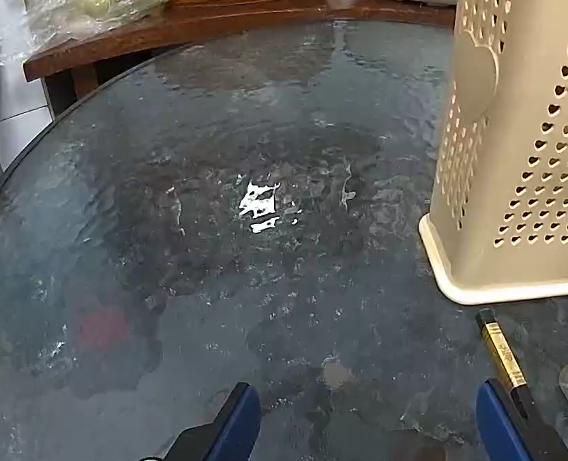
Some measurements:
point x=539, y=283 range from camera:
17.5 cm.
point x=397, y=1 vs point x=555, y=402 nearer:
Point x=555, y=402.
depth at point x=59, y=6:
59.0 cm.
